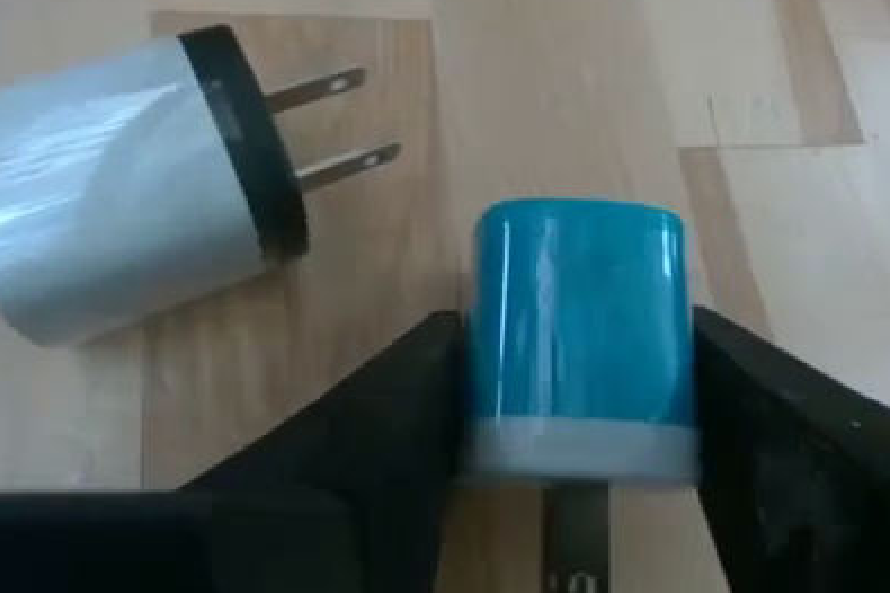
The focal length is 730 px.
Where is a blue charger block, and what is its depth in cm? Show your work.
Pixel: (580, 341)
Edges: (580, 479), (588, 202)
Size in the image = sqrt((588 - 580)^2 + (479 - 202)^2) = 277 px
Actual size: about 3.2 cm
Depth = focal length * actual size / size in the image = 730 * 3.2 / 277 = 8.4 cm
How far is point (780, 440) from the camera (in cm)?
7.2
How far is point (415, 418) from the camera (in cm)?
7.4
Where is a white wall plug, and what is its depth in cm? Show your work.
Pixel: (120, 188)
Edges: (133, 50), (209, 291)
Size in the image = sqrt((209 - 133)^2 + (291 - 50)^2) = 253 px
Actual size: about 2.9 cm
Depth = focal length * actual size / size in the image = 730 * 2.9 / 253 = 8.4 cm
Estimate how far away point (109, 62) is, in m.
0.08
